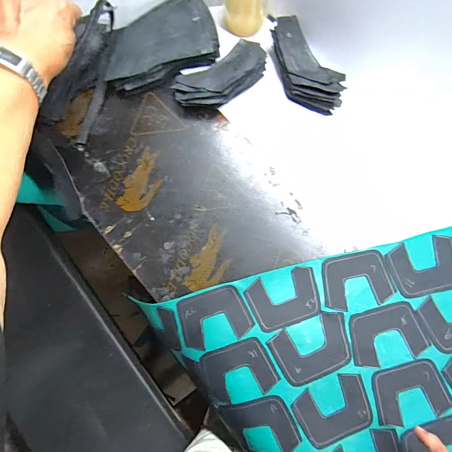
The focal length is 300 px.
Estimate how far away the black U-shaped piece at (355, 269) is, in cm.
43.8
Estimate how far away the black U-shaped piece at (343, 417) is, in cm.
41.6
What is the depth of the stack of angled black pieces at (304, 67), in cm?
46.7
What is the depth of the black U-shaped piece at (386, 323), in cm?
42.5
